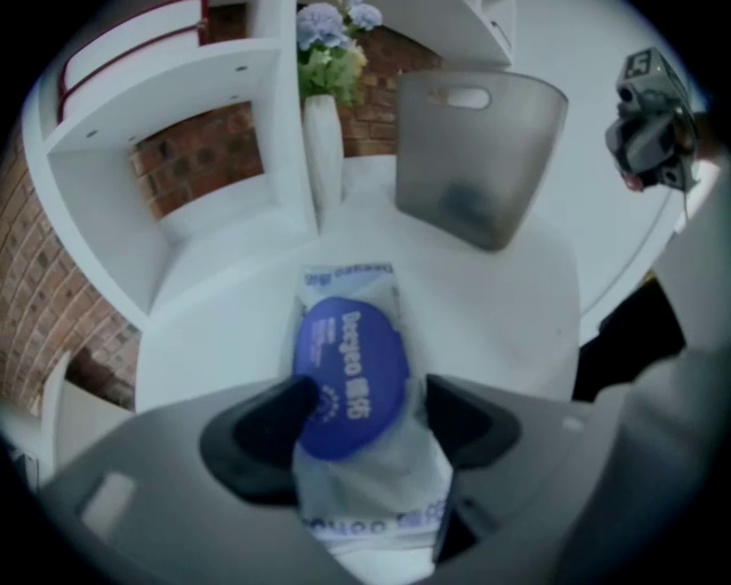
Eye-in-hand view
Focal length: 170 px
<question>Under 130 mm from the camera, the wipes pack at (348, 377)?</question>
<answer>yes</answer>
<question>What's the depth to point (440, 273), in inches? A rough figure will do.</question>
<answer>About 8 in.</answer>
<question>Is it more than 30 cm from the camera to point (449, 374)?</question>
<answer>no</answer>
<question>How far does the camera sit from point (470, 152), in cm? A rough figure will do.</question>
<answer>Depth: 16 cm.</answer>
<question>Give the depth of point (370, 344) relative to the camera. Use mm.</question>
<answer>That's 109 mm.</answer>
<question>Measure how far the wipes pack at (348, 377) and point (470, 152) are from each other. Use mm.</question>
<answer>I'd say 280 mm.</answer>
